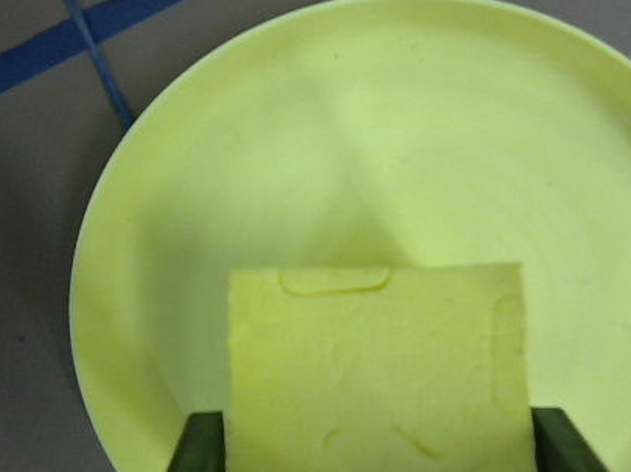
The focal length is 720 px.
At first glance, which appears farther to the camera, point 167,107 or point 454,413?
point 167,107

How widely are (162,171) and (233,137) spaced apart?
0.073ft

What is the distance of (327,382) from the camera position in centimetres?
14.3

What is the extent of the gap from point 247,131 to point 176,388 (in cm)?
8.2

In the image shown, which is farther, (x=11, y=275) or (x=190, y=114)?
(x=11, y=275)

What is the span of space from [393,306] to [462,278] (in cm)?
1.5

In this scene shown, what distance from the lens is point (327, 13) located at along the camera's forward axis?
184mm

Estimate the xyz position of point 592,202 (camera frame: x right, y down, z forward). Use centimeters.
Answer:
(7.7, -0.9, 20.0)

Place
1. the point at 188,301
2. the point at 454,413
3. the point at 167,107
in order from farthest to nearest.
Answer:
the point at 188,301 > the point at 167,107 > the point at 454,413

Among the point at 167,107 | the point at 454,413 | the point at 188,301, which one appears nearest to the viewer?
the point at 454,413

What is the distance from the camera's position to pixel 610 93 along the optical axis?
18.8cm

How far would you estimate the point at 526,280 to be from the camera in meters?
0.21

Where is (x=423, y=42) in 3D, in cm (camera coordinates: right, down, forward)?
(2.9, -5.2, 18.8)

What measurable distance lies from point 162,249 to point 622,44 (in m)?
0.14

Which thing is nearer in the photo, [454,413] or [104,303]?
[454,413]

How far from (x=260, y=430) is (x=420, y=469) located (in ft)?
0.10

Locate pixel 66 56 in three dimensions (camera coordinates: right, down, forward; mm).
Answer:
(-73, -52, 207)

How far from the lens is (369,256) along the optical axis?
21.2 cm

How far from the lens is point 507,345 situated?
0.14 metres

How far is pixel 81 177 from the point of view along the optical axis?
21.8 centimetres

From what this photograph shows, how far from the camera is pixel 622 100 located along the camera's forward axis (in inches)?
7.40

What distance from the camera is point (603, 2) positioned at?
0.616 feet

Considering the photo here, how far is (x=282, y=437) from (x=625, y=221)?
0.12 meters
